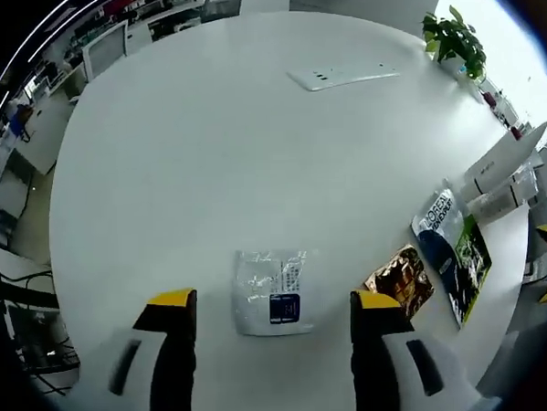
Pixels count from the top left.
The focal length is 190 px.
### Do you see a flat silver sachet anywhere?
yes

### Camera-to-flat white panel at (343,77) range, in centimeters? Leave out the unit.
24.1

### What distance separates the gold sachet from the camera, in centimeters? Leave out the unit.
13.1

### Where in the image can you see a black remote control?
no black remote control in view

